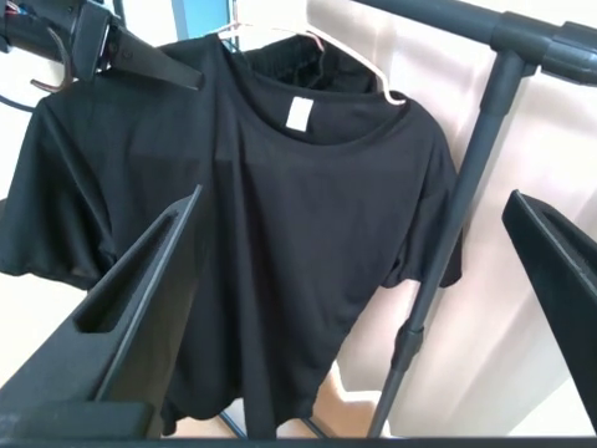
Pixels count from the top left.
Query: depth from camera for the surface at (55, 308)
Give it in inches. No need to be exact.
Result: 56 inches
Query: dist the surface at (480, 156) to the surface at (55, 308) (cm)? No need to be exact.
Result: 153 centimetres
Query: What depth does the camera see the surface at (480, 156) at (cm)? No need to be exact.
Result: 32 centimetres
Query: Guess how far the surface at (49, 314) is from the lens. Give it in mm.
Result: 1409 millimetres
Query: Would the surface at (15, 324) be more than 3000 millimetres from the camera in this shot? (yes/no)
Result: no
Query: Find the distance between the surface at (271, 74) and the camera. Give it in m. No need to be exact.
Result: 0.54 metres
